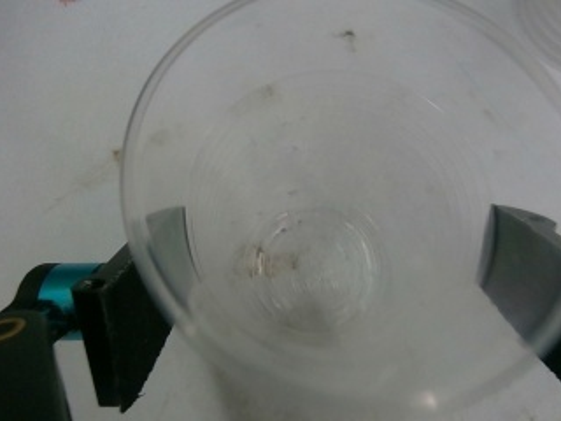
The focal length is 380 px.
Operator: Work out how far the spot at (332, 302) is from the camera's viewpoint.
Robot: 13.9 centimetres.
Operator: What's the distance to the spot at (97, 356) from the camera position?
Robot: 6.4 centimetres.
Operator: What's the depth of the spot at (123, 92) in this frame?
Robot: 16.8 centimetres.
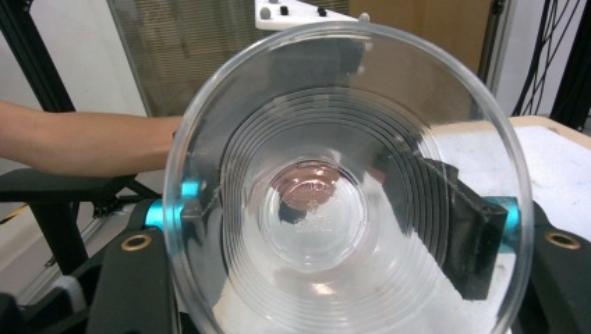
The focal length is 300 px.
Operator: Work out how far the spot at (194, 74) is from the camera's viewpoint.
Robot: 188.9 centimetres.
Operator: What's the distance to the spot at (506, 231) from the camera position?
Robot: 6.5 centimetres.
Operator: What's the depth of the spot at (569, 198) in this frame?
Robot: 34.9 centimetres.
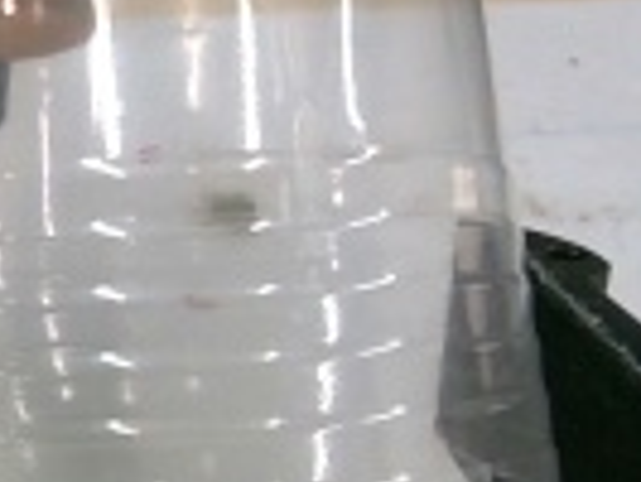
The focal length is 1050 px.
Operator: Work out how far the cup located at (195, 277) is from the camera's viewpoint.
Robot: 7.8 centimetres.
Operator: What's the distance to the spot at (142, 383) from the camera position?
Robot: 7.5 centimetres.
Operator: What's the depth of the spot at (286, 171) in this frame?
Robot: 8.2 centimetres.
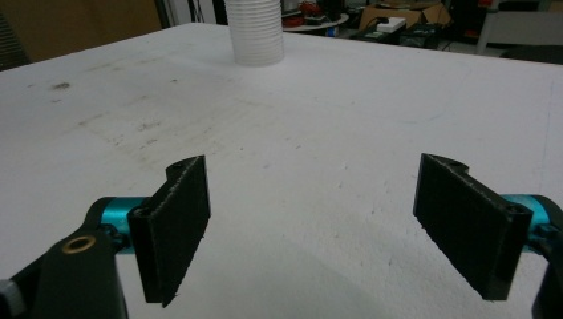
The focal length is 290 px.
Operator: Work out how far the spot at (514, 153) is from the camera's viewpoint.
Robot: 19.7 centimetres.
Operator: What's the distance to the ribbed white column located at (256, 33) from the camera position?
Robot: 35.4 centimetres.
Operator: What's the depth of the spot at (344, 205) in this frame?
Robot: 17.2 centimetres.
